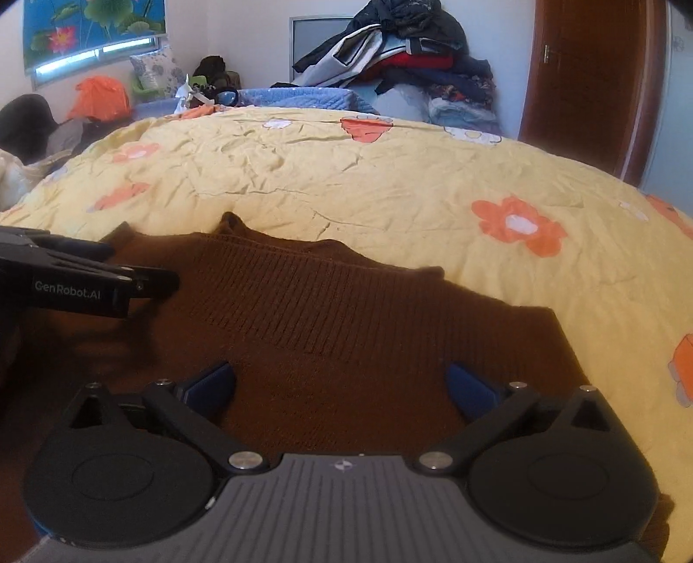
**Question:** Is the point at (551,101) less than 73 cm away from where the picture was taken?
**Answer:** No.

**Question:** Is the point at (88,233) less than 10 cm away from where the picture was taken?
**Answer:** No.

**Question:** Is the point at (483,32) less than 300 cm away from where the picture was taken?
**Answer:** Yes.

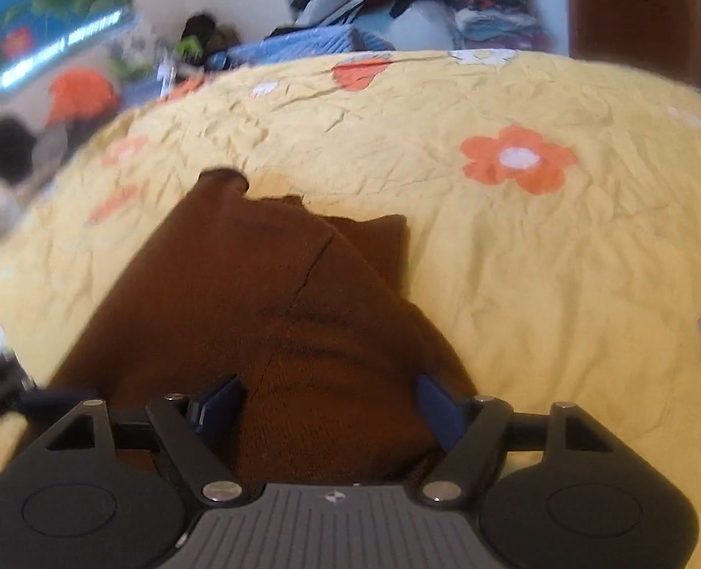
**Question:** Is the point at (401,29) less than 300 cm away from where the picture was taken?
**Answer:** Yes.

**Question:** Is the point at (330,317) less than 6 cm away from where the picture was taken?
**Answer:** No.

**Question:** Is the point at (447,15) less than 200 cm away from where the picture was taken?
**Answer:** Yes.

